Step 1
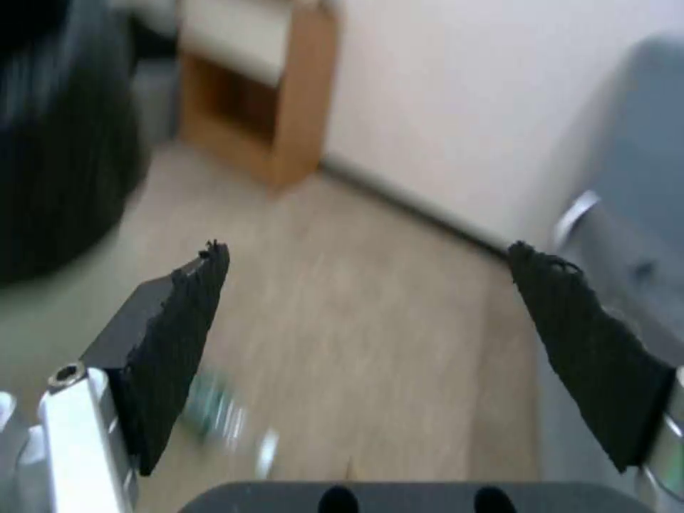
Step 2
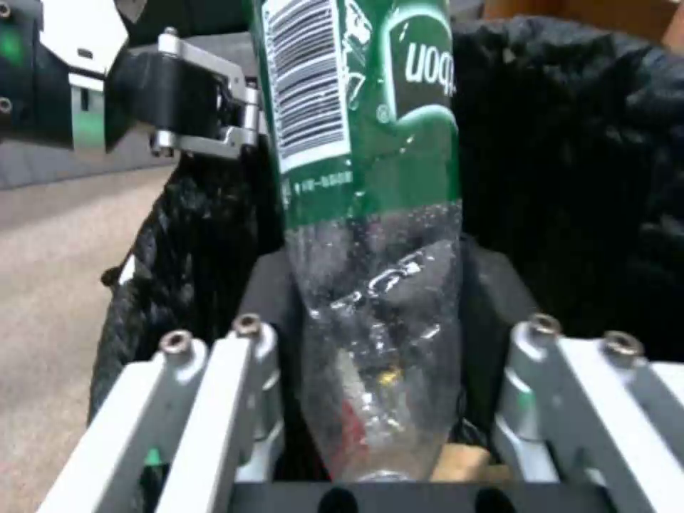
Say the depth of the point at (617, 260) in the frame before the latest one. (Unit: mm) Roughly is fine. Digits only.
532
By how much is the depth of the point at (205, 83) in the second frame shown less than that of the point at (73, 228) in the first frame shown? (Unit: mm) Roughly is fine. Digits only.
114
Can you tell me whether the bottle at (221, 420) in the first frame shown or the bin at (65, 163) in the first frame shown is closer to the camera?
bin
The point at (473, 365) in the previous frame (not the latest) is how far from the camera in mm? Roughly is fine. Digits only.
773
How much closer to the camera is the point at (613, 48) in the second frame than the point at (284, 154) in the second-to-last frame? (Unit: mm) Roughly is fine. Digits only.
931
